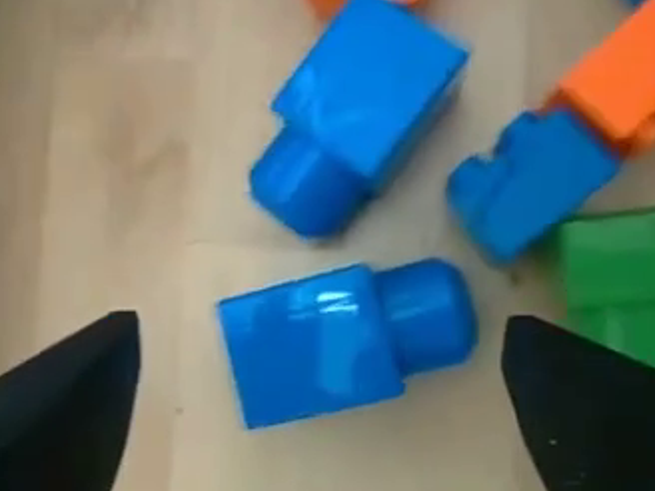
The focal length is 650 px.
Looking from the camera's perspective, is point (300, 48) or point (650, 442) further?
point (300, 48)

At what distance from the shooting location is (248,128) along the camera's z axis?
192 mm

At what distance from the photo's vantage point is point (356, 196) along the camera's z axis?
0.550 ft

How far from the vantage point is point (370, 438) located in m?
0.182

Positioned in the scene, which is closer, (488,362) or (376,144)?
(376,144)

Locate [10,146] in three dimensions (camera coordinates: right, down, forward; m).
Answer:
(-0.104, -0.032, 0.202)

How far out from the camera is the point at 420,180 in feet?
0.606

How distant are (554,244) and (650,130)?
3.2cm

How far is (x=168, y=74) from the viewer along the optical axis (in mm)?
197

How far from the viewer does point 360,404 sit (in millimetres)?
151

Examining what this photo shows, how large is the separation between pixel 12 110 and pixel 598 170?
0.174 m

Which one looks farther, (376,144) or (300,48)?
(300,48)

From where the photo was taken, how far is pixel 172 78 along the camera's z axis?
0.197 m

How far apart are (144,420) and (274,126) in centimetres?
9.6

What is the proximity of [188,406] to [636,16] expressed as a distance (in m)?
0.152

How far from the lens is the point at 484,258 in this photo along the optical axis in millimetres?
181

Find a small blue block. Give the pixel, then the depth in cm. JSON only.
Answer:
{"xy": [344, 342], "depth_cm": 15.1}

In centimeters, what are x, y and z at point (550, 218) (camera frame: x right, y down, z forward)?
(4.9, -0.6, 14.8)
